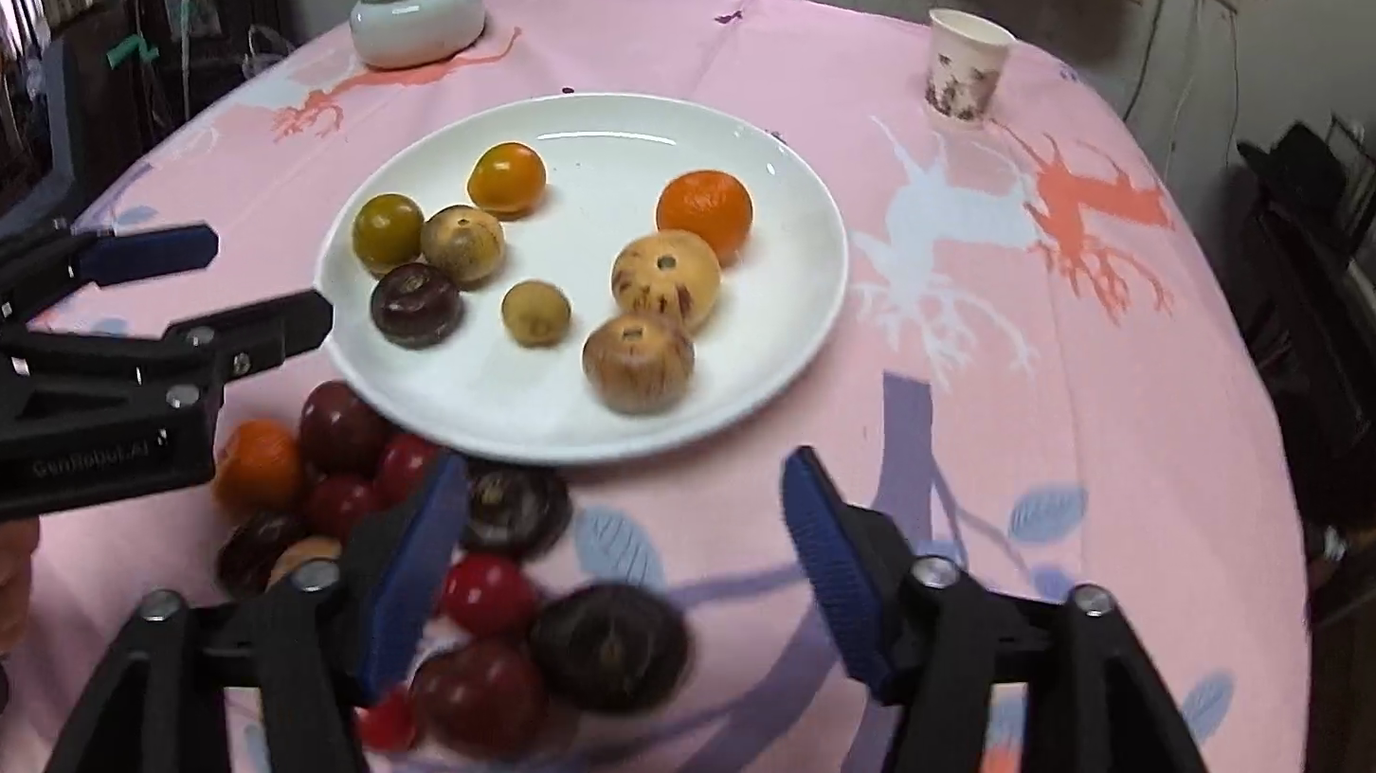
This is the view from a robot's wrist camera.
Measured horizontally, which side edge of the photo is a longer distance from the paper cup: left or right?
Left.

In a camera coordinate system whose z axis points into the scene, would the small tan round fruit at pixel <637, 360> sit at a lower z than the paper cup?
Yes.

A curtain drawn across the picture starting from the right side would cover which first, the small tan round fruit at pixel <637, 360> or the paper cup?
The paper cup.

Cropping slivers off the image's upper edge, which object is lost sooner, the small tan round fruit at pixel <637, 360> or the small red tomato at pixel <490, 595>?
The small tan round fruit.

